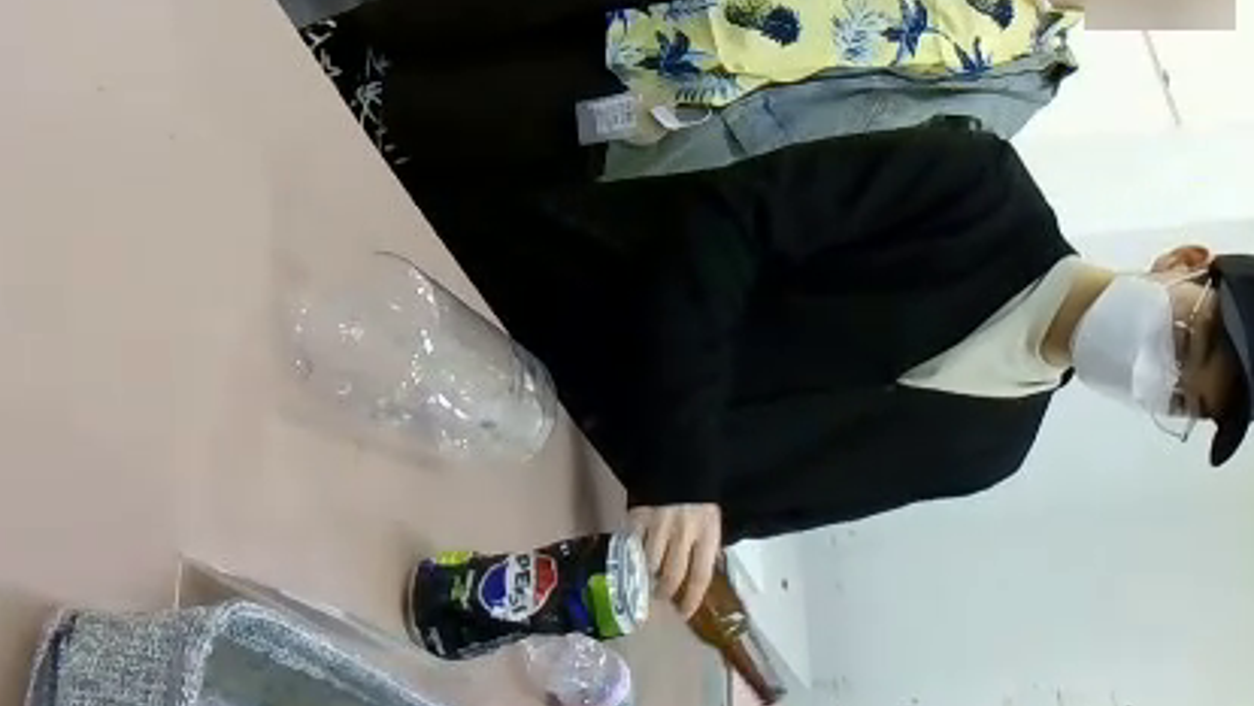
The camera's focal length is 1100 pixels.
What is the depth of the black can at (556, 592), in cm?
62.0
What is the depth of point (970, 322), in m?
1.01
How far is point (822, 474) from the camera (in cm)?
107.9
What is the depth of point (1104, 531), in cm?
390.5
